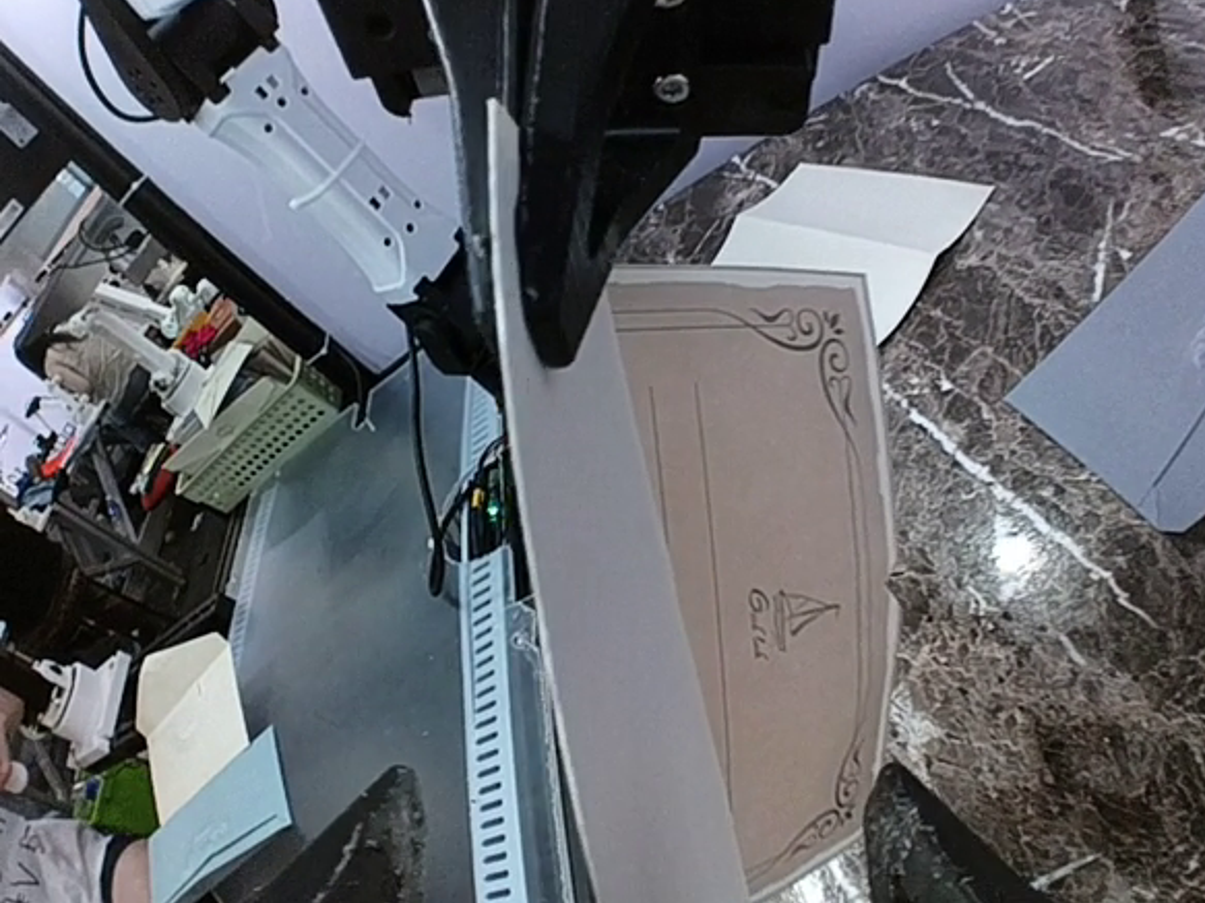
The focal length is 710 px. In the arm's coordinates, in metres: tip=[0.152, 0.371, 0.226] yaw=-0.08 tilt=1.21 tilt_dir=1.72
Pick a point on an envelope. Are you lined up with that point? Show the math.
Envelope: at (1187, 383)
Spot straight below the gripper: (922, 872)
Gap right in the picture ≈ 0.183 m
Gap up in the picture ≈ 0.179 m
Picture right, in the arm's axes = (cos(yaw), sin(yaw)) = (cos(-0.08), sin(-0.08)) = (0.997, -0.080)
Picture up, in the arm's axes = (-sin(yaw), cos(yaw)) = (0.080, 0.997)
Move = gap right · picture right + gap up · picture up = 0.183 · (0.997, -0.080) + 0.179 · (0.080, 0.997) = (0.197, 0.164) m
Target = tip + move = (0.152, 0.371) + (0.197, 0.164) = (0.349, 0.535) m
Distance to move = √(0.197² + 0.164²) = 0.256 m
Lined up (within 0.02 m)? 0.256 ≥ 0.02, so no
